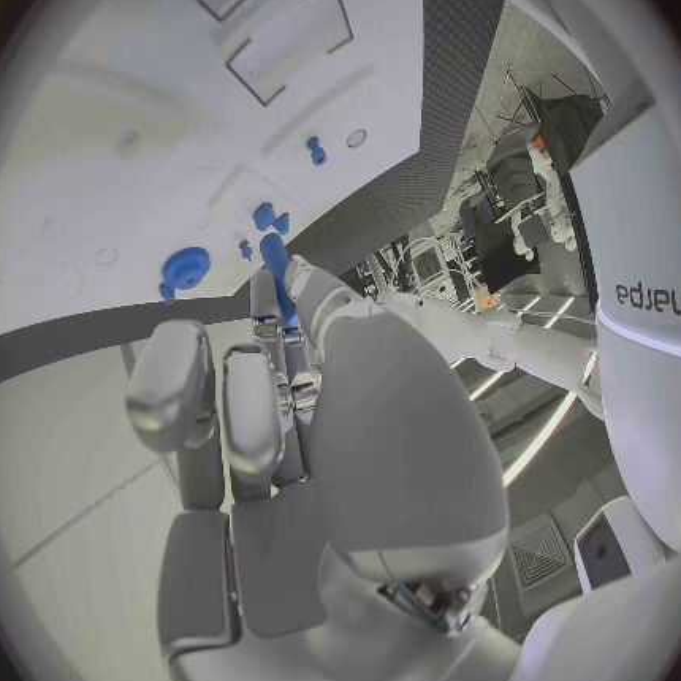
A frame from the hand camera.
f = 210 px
Report the depth value at the point at (x=239, y=203). -> 19.1 centimetres
Distance of the point at (x=439, y=190) relative to the point at (x=298, y=209)? -> 35.2 centimetres
How much distance lies between the point at (x=525, y=363) and the point at (x=350, y=148), point to point? -> 48.0 centimetres
Work out how far the point at (x=525, y=363) is from the camera's viewpoint. -> 36.7 centimetres
how much further back is the point at (x=439, y=190) compared to the point at (x=298, y=209) -> 15.7 centimetres
Give me the range from the camera to the point at (x=206, y=252). -> 22.6 centimetres
For this photo, is the point at (x=274, y=116) or the point at (x=350, y=148) closer to the camera? -> the point at (x=274, y=116)
How far does the point at (x=239, y=203) sit from the point at (x=274, y=116)? -> 8.8 centimetres
